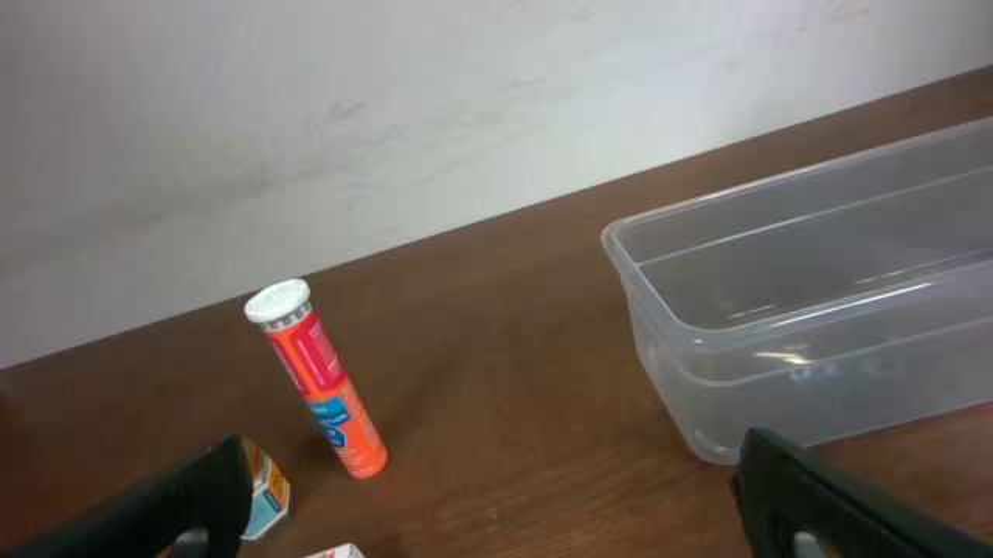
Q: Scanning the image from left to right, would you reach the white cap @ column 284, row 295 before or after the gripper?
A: before
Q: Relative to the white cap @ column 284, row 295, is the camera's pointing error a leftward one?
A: no
